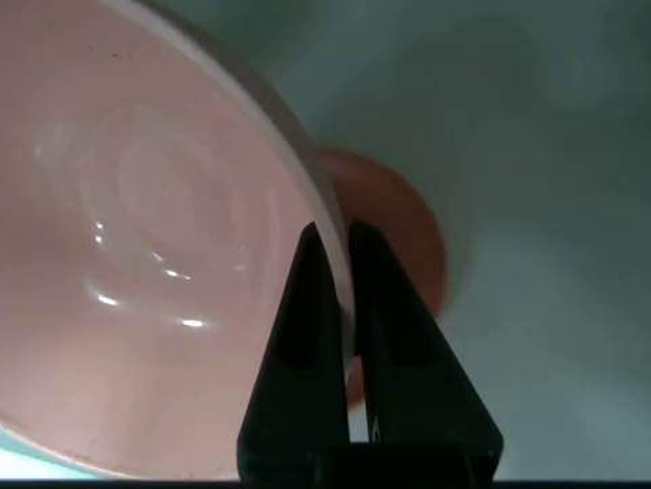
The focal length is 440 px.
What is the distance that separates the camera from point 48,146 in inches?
5.71

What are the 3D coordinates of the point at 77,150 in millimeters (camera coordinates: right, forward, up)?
(-85, 148, 32)

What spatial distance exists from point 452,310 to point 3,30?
0.677 ft

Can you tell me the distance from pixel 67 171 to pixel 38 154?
10 millimetres

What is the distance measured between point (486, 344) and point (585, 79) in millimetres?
163

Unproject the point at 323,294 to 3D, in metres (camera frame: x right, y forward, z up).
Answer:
(-0.001, 0.094, -0.011)

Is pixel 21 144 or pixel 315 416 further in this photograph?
pixel 21 144

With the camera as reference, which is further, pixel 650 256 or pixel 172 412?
pixel 650 256

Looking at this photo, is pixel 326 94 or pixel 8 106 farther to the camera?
pixel 326 94

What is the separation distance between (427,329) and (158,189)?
0.356 ft

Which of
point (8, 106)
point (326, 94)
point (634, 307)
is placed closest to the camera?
point (8, 106)

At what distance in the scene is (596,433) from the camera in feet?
0.61

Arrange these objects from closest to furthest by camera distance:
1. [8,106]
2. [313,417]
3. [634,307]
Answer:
[313,417], [8,106], [634,307]

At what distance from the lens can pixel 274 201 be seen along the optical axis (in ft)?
0.44

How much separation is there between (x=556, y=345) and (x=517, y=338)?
0.02 m

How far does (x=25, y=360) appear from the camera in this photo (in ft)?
0.50

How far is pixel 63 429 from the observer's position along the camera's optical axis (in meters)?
0.15

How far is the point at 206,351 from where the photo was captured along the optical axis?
0.16 meters

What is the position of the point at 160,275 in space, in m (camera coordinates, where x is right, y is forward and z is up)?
(-0.064, 0.168, -0.012)

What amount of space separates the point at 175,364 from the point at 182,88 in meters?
0.10

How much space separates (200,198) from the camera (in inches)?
5.91

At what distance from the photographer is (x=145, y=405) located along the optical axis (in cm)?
15.4

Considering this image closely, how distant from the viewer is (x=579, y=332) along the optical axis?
206 mm
